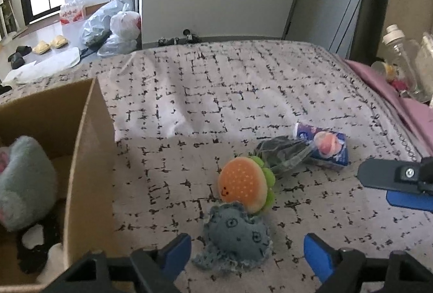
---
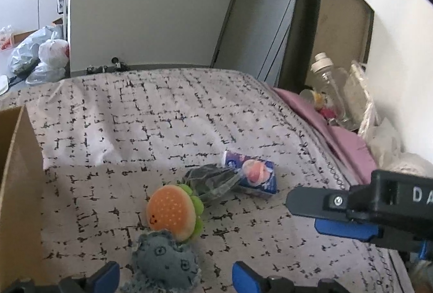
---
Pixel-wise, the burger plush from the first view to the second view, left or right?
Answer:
Left.
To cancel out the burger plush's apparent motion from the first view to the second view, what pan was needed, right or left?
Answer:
Left.
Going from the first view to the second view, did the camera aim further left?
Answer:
No.
